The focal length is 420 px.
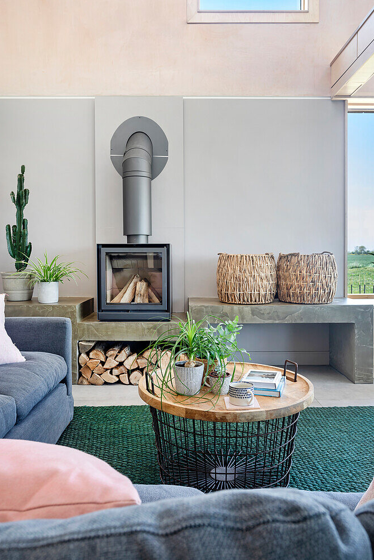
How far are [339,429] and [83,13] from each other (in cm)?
408

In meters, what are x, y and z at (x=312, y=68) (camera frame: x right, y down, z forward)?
(1.18, -1.98, 3.97)

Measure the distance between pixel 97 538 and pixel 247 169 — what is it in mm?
3910

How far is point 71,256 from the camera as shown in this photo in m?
4.02

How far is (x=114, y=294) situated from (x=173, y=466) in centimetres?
201

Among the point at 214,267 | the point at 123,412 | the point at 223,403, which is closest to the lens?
the point at 223,403

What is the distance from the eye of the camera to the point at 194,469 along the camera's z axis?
173cm

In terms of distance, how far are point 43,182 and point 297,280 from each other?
8.20ft

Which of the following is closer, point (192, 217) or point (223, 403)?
point (223, 403)

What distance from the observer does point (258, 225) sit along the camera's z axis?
13.2ft

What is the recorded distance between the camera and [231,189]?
4008mm

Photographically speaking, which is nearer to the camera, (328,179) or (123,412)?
(123,412)

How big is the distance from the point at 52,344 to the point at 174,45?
9.91 ft

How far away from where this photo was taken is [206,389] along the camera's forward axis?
1850 mm

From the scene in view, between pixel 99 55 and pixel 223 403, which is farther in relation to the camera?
pixel 99 55

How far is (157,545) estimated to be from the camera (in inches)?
14.6

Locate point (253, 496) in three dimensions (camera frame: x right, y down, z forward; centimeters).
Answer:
(6, 21, 41)

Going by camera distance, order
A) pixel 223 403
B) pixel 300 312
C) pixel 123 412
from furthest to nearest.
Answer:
pixel 300 312 → pixel 123 412 → pixel 223 403

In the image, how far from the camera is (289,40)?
3944mm

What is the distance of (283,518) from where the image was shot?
38 centimetres

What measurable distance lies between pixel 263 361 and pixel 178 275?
115cm

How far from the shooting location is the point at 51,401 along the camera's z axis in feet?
7.11

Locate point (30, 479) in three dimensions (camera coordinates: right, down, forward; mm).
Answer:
(-199, 254, 538)
